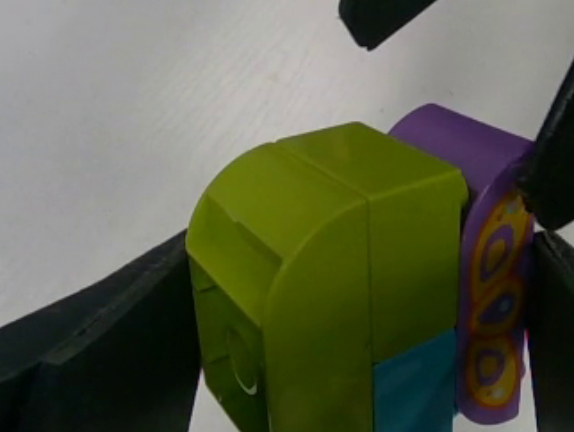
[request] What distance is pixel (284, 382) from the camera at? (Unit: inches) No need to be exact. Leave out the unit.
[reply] 4
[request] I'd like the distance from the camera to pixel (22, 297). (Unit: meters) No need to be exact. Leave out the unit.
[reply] 0.30
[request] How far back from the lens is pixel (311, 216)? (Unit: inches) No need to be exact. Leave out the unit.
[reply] 4
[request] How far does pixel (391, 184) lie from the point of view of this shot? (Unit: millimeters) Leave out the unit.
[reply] 107
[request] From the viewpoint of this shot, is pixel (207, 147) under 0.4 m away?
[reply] yep
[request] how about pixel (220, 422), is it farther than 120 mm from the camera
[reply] yep
